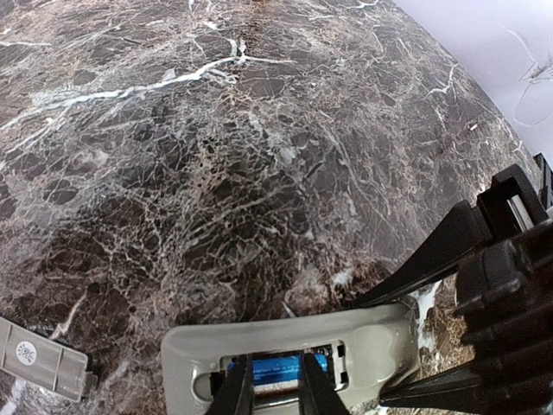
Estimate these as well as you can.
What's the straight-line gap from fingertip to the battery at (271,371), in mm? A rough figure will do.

16 millimetres.

